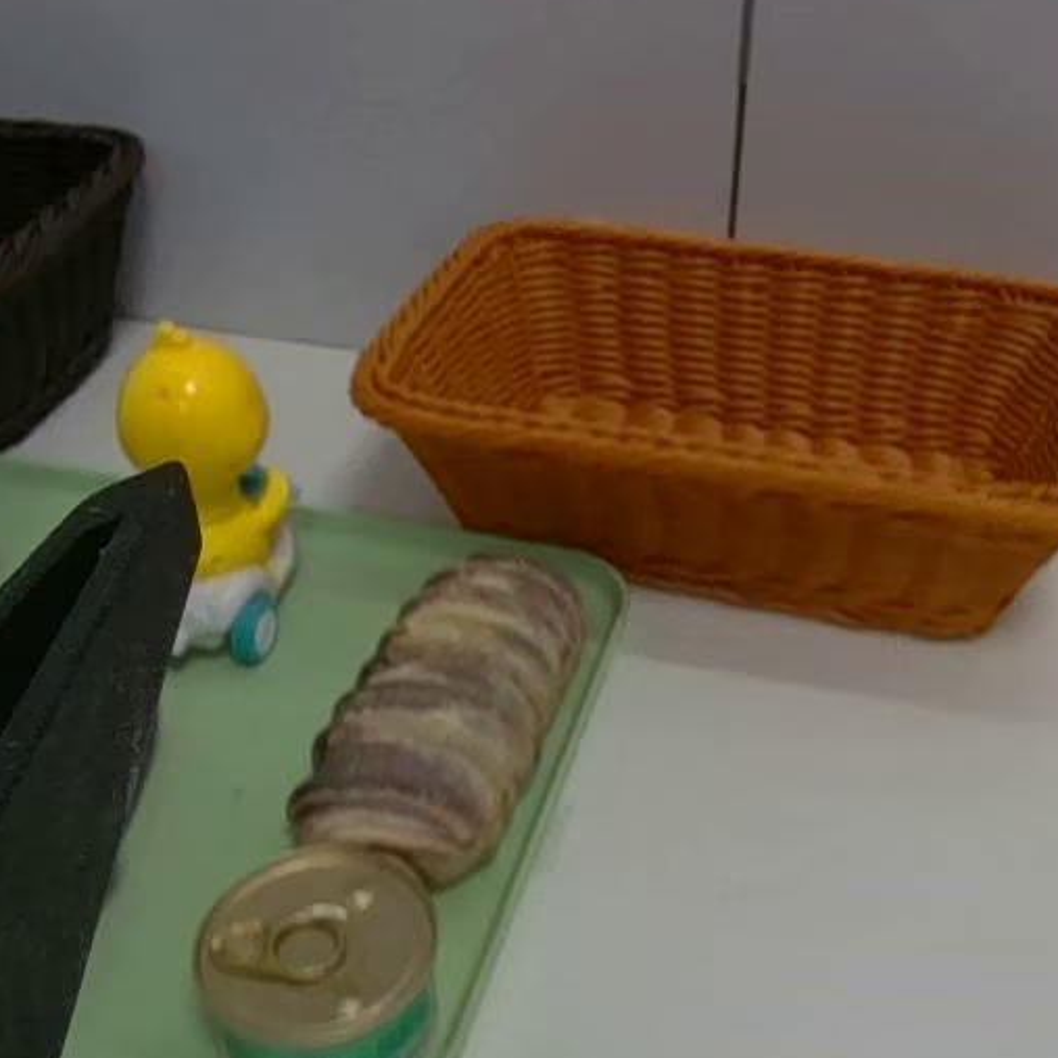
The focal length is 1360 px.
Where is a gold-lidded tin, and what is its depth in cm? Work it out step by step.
Pixel: (316, 944)
Edges: (197, 978), (430, 978)
Span in pixels = 430 − 197 = 233 px
Real span ≈ 6.1 cm
Depth = focal length × real span / span in pixels = 1360 × 6.1 / 233 = 35.6 cm
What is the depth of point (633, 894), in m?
0.431
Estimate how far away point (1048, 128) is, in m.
0.577
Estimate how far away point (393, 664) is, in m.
0.452
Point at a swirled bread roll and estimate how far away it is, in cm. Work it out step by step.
Pixel: (426, 746)
Edges: (360, 678), (536, 754)
Span in pixels = √((536 − 360)² + (754 − 678)²) = 192 px
Real span ≈ 6.3 cm
Depth = focal length × real span / span in pixels = 1360 × 6.3 / 192 = 44.6 cm
